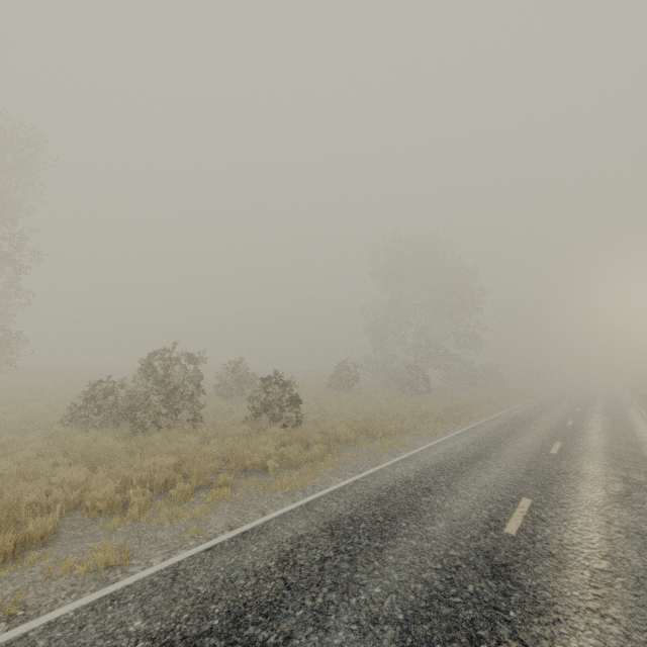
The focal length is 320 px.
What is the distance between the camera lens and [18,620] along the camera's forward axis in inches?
149

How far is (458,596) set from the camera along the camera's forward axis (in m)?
4.10

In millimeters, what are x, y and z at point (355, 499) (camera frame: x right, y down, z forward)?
(687, 3807, 6980)

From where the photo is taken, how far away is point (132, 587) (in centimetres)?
419

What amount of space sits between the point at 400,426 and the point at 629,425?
13.7m

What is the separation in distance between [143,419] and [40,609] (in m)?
8.07

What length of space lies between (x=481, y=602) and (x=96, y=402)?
1382 cm

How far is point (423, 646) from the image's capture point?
337 cm

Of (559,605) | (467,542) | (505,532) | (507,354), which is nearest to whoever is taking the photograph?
(559,605)

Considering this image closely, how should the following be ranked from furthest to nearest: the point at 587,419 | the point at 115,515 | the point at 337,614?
the point at 587,419 → the point at 115,515 → the point at 337,614

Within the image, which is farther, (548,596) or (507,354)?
(507,354)

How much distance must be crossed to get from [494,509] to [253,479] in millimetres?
5452

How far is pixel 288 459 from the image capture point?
32.8ft

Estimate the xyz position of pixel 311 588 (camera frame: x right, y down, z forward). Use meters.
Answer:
(-0.15, 3.42, 4.17)

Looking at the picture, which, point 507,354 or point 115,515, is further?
point 507,354

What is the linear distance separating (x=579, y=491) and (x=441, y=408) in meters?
12.1

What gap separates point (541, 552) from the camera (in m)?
5.16

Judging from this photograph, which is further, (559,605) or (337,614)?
(559,605)

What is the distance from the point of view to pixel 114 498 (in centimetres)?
648

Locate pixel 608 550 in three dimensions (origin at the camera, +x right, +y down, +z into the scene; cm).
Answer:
(468, 373, 532)
